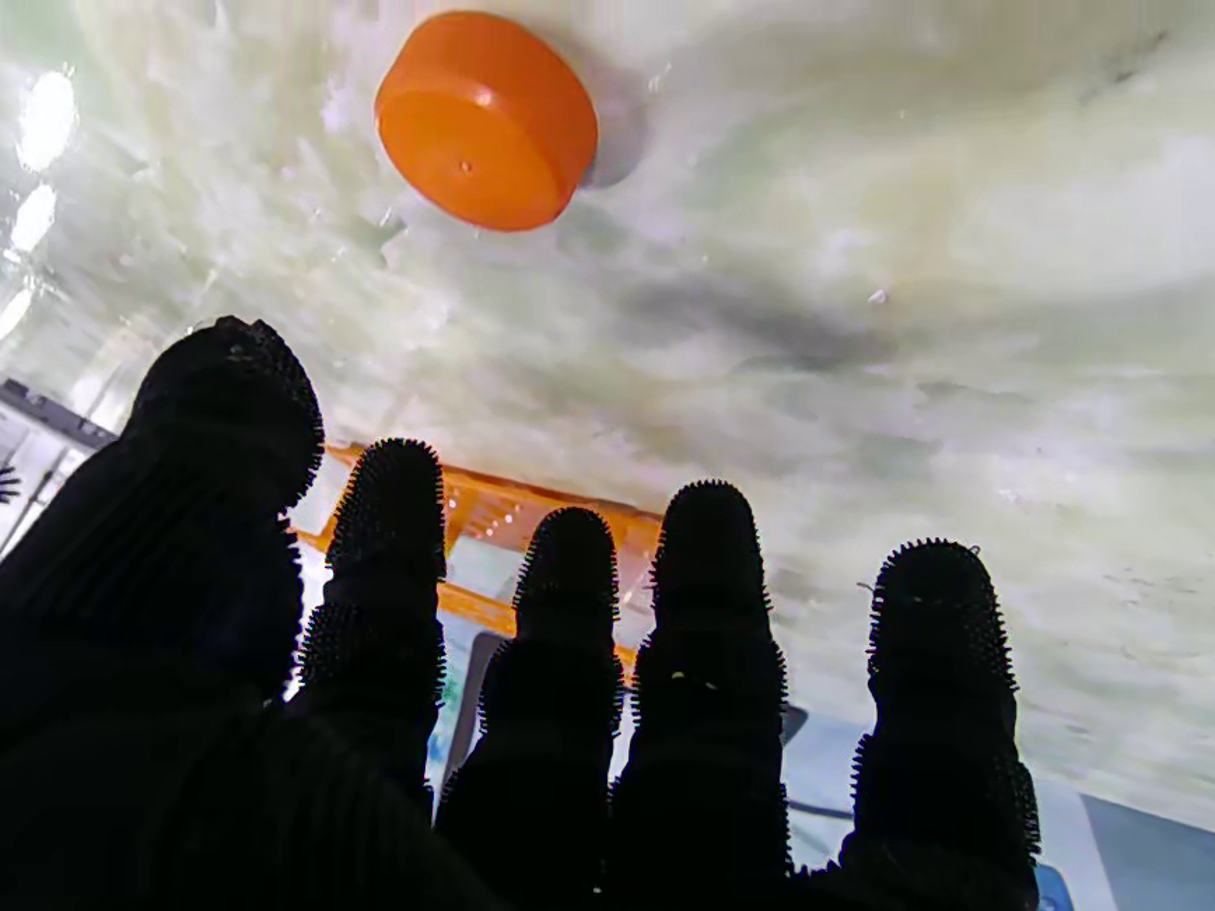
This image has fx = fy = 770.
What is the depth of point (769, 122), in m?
0.11
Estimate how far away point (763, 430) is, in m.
0.19
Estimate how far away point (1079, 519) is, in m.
0.17
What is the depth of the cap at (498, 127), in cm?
11.8
